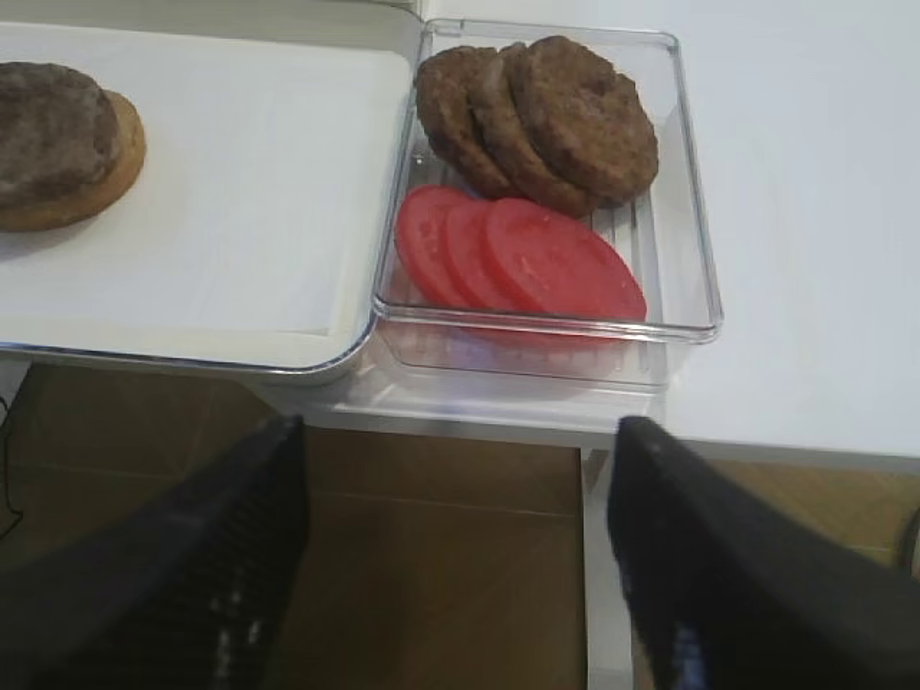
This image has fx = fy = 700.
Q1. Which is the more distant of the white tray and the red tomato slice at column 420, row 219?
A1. The white tray.

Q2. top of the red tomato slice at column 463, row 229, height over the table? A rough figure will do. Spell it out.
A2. Two inches.

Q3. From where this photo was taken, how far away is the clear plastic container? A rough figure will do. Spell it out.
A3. Fourteen inches.

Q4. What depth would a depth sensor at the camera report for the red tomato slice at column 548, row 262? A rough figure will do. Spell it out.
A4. Twelve inches.

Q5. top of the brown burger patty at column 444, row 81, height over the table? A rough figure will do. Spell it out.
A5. Two inches.

